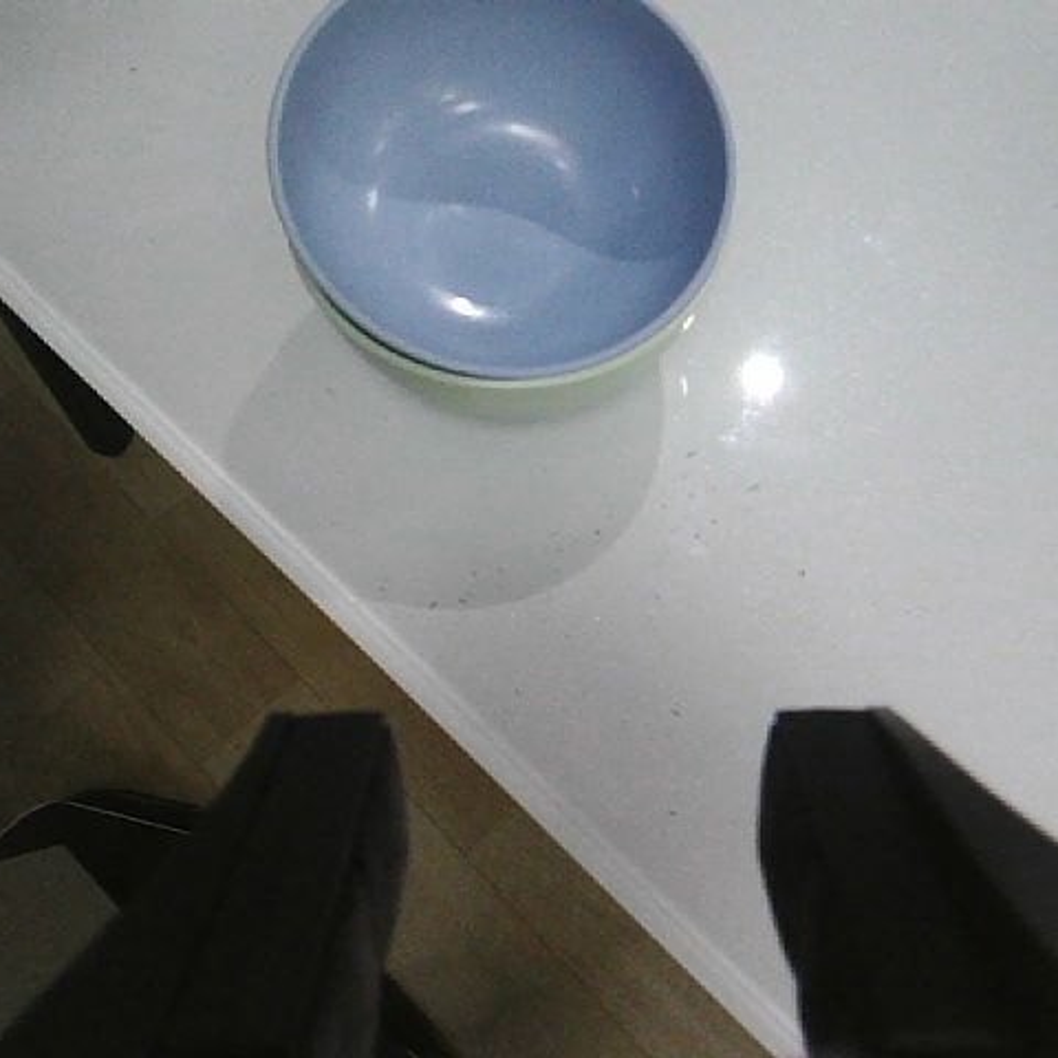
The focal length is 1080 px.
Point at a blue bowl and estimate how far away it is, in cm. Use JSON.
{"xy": [503, 170], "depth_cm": 37.4}
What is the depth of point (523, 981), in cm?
98.4
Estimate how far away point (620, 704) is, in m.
0.324
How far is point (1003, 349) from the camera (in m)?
0.380
